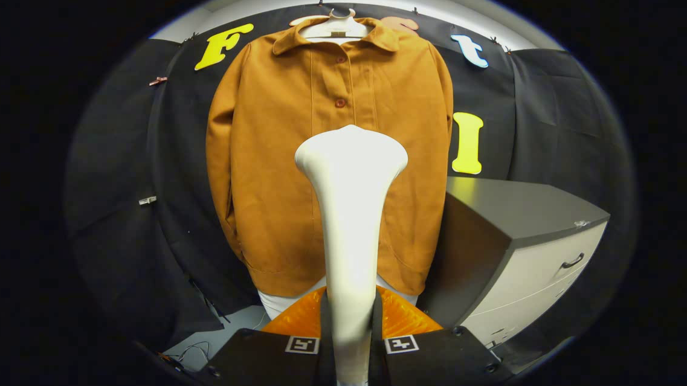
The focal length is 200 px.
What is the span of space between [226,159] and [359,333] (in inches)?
12.54

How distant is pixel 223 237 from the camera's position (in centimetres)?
73.0

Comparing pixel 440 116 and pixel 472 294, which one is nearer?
pixel 472 294

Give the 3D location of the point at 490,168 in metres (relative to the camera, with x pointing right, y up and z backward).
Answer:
(0.700, 0.147, -0.749)

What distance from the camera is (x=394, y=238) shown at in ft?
0.993

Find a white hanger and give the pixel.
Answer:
[333, 28]

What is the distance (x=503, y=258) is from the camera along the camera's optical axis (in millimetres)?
145

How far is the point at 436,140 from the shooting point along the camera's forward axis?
27.0cm

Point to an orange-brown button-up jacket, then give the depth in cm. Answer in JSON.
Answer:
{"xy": [276, 160], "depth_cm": 28.0}

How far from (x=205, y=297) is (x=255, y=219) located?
1171 mm

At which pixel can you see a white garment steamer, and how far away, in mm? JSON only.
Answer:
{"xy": [351, 220], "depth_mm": 117}

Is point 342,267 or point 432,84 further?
point 432,84

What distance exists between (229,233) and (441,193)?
386 millimetres

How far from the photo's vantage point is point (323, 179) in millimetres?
124

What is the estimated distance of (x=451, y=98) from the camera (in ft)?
0.903

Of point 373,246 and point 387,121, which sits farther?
point 387,121

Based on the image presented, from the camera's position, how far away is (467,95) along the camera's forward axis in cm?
63.9

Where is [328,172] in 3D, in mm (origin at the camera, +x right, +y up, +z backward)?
(-10, 15, -123)

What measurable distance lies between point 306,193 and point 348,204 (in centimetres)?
18.5

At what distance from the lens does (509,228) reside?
0.156m

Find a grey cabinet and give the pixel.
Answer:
(524, 232)
